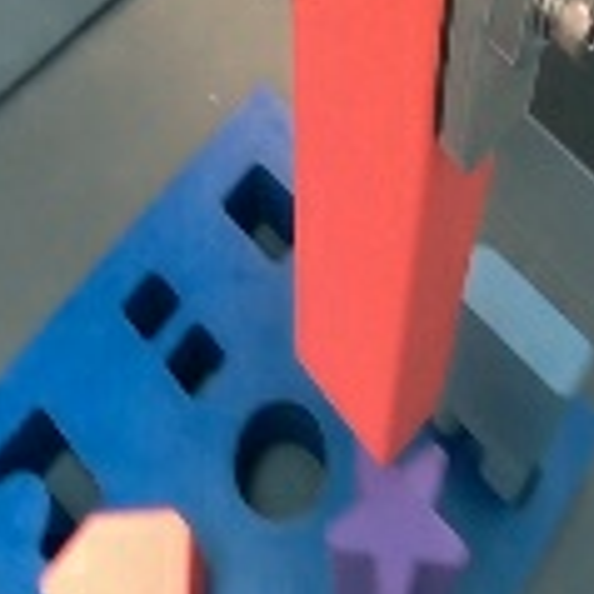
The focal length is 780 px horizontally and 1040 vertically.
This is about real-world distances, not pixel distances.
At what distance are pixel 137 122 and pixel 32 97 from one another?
71 mm

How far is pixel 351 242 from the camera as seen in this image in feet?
0.589

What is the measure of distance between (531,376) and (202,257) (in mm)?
190

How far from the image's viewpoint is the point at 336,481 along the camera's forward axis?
1.190ft

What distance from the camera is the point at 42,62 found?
1.682ft

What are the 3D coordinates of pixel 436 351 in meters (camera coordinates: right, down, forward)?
(0.037, 0.011, 0.205)

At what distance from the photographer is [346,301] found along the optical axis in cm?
19.6

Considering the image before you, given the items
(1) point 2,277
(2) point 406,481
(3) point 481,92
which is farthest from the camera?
(1) point 2,277

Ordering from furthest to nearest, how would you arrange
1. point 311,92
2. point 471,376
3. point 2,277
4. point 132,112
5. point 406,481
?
1. point 132,112
2. point 2,277
3. point 471,376
4. point 406,481
5. point 311,92

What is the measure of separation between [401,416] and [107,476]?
0.194 meters

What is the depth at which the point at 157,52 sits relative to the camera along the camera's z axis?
1.678 ft

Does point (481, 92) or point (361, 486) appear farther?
point (361, 486)

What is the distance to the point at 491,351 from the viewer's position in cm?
28.5

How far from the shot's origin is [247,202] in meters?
0.435

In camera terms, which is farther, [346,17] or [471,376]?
[471,376]

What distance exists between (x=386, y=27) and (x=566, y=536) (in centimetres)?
31.6

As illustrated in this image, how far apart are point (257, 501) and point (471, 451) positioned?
11.0cm

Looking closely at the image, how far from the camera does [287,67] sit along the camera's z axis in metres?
0.504

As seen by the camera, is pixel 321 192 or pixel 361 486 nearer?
pixel 321 192

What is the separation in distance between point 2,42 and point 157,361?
0.218 m

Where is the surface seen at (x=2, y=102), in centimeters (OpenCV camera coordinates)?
(-18.9, -9.4, 50.5)

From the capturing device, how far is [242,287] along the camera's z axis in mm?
398

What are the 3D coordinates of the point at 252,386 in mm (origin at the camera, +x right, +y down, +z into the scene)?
(-21, 31, 381)
